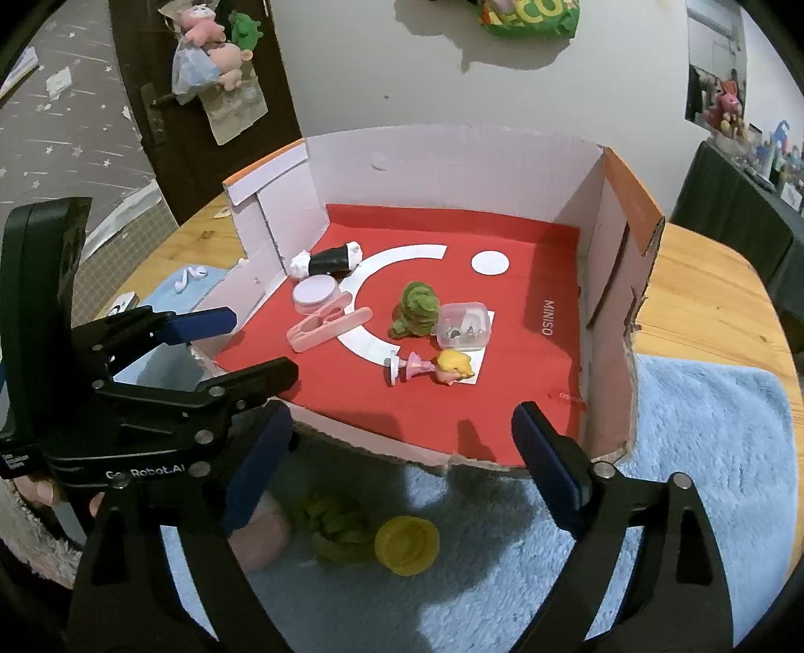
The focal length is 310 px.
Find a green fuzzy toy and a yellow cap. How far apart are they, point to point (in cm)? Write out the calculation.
Green fuzzy toy: at (417, 311), depth ≈ 19.4 cm
Yellow cap: at (406, 543), depth ≈ 11.6 cm
Gap across the image ≈ 10.8 cm
Depth gap = 19.4 - 11.6 = 7.8 cm
Distance = sqrt(gap across the image^2 + depth gap^2) = sqrt(10.8^2 + 7.8^2) = 13.3 cm
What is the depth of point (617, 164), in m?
0.148
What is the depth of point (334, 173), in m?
0.284
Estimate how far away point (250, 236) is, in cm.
24.0
